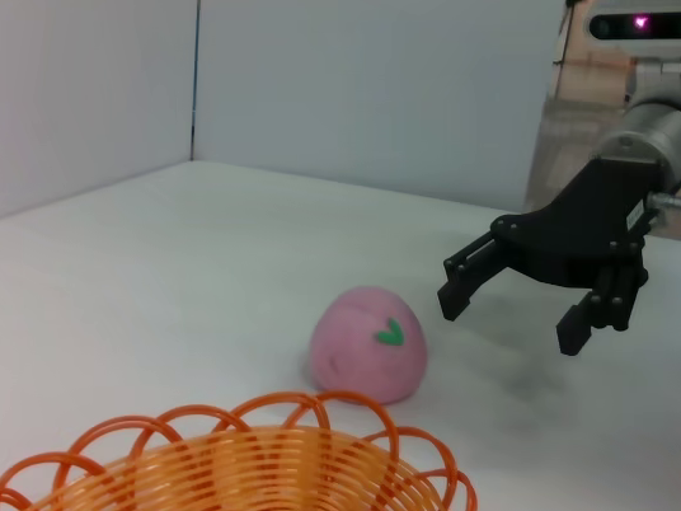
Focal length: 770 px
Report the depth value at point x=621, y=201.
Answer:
I'd estimate 40.7 cm.
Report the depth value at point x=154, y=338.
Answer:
I'd estimate 46.6 cm.
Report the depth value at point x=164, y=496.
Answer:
I'd estimate 28.3 cm.
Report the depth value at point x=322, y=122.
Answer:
I'd estimate 87.6 cm.
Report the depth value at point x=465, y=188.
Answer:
I'd estimate 86.0 cm.
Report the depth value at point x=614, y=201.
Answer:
I'd estimate 40.8 cm.
